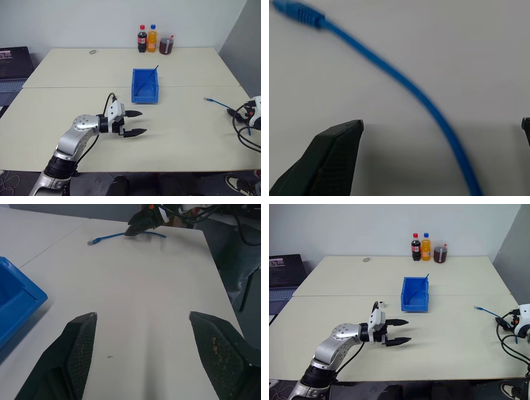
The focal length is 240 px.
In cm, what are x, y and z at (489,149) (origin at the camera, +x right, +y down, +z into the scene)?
(4.1, 2.4, 10.5)

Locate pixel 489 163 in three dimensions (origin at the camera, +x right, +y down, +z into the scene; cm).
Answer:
(4.1, 3.0, 10.4)

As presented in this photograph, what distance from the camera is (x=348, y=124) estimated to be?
97mm

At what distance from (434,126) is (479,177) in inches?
1.21

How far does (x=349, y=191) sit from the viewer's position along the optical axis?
3.36 inches

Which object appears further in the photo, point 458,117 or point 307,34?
point 307,34

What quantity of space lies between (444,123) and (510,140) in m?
0.032

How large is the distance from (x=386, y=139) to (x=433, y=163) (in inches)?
0.97

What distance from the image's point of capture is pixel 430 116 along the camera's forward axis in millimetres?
118

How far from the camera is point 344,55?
0.136m

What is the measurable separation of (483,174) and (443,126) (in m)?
0.029

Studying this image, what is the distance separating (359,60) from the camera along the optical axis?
0.439ft

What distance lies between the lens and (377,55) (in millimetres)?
136

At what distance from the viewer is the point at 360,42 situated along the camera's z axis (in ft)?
0.462

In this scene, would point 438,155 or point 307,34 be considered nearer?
point 438,155

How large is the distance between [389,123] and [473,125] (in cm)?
4.0

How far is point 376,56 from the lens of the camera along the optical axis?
0.134 metres

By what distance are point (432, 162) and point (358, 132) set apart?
0.037 meters

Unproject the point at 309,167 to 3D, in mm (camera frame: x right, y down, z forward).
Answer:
(-24, 19, 65)

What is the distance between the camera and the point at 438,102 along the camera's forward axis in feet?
0.386
